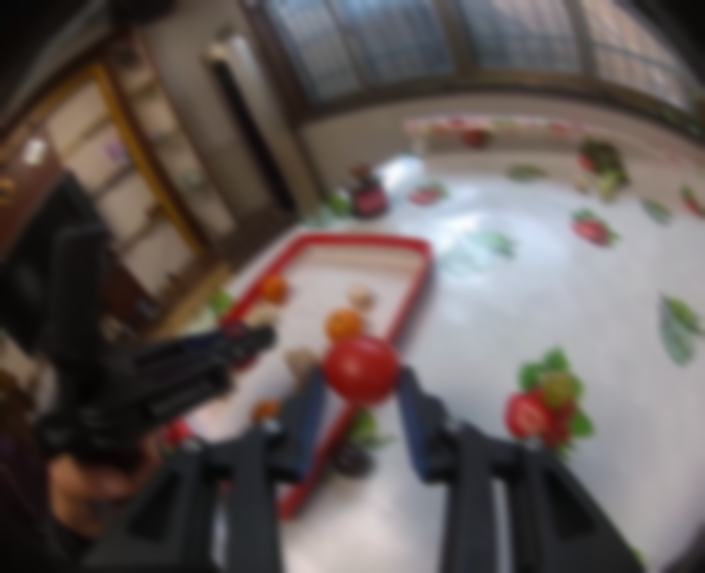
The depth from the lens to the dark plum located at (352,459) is 0.163 m.
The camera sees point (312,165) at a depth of 2.002 m.
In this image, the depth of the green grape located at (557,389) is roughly 0.143 m.
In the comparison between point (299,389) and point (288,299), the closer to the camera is point (299,389).
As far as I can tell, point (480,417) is 0.172 m from the camera.
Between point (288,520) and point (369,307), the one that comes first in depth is point (288,520).
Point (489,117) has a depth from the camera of 0.390 m.
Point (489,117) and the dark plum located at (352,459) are 0.578 m apart.
